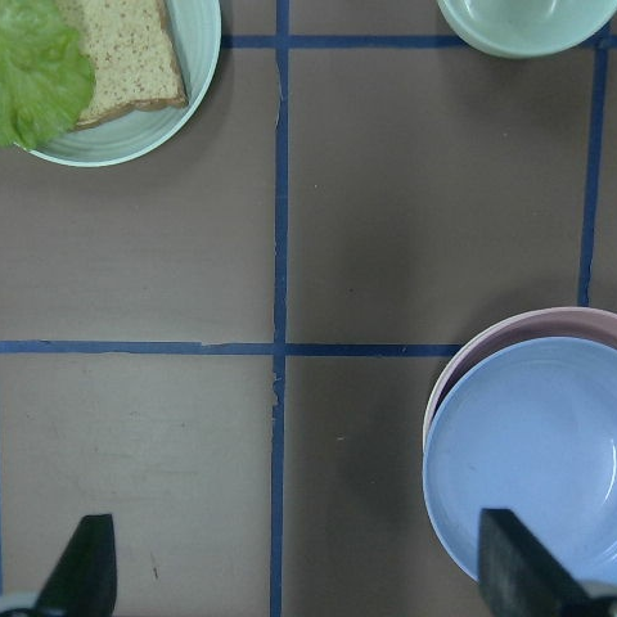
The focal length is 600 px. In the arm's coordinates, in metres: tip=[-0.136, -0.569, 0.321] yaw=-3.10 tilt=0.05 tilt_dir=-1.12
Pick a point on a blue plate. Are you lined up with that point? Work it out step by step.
Blue plate: at (544, 433)
Spot straight below the gripper: (273, 355)
Error right in the image ≈ 0.218 m
Error up in the image ≈ -0.068 m
Image right, in the arm's axes = (cos(yaw), sin(yaw)) = (cos(-3.10), sin(-3.10)) = (-0.999, -0.042)
Image up, in the arm's axes = (-sin(yaw), cos(yaw)) = (0.042, -0.999)
Move = error right * image right + error up * image up = 0.218 * (-0.999, -0.042) + (-0.068) * (0.042, -0.999) = (-0.221, 0.059) m
Goal = tip + move = (-0.136, -0.569) + (-0.221, 0.059) = (-0.357, -0.510) m
Length of the move = sqrt((-0.221)^2 + 0.059^2) = 0.229 m
Lined up (within 0.02 m)? 0.229 >= 0.02, so no
